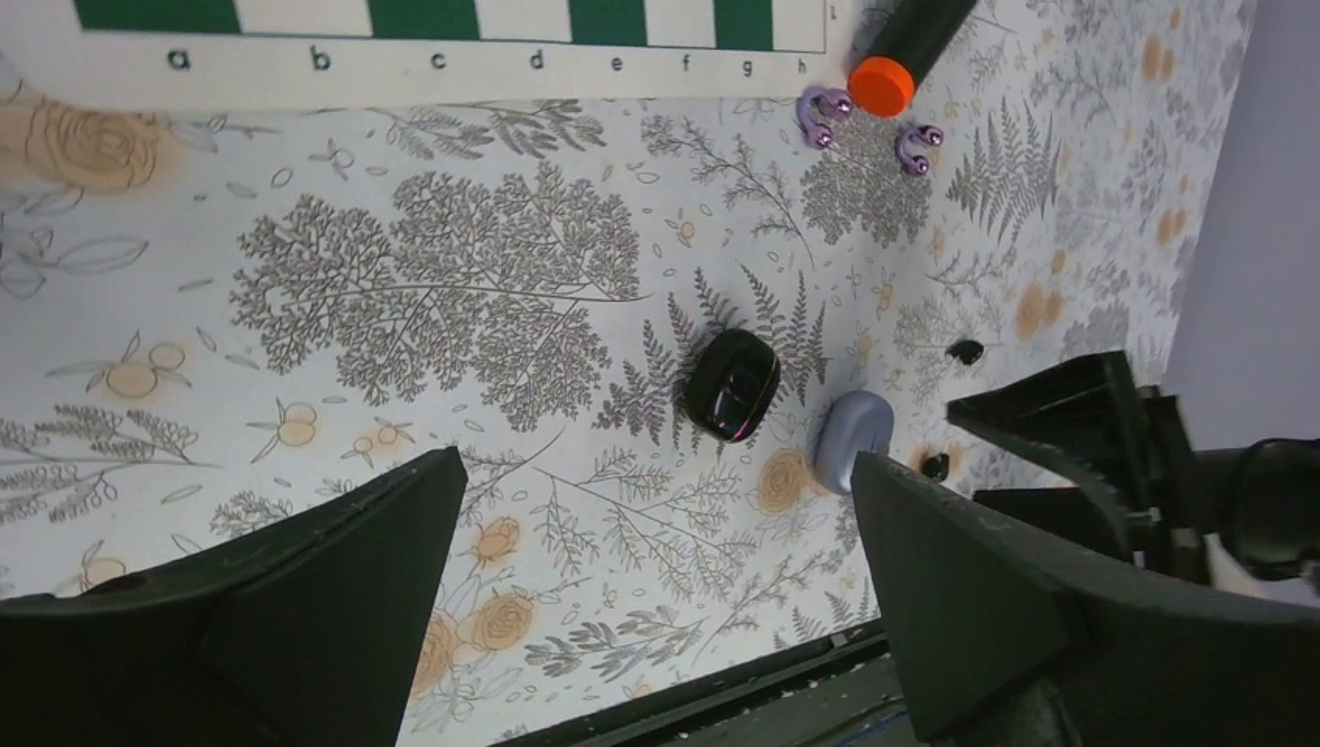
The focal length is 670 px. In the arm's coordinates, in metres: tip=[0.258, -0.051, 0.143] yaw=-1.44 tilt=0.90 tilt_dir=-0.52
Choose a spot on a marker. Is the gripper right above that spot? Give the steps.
Marker: at (914, 50)
Going straight down, the gripper lands at: (443, 372)
Gap right in the image ~ 0.235 m
Gap up in the image ~ 0.146 m
Image right, in the arm's axes = (cos(yaw), sin(yaw)) = (cos(-1.44), sin(-1.44)) = (0.130, -0.991)
Image up, in the arm's axes = (-sin(yaw), cos(yaw)) = (0.991, 0.130)
Move = gap right * image right + gap up * image up = 0.235 * (0.130, -0.991) + 0.146 * (0.991, 0.130) = (0.175, -0.214) m
New position = tip + move = (0.258, -0.051) + (0.175, -0.214) = (0.433, -0.265) m
Length of the move = sqrt(0.175**2 + (-0.214)**2) = 0.276 m
Lined up (within 0.02 m)? 0.276 >= 0.02, so no
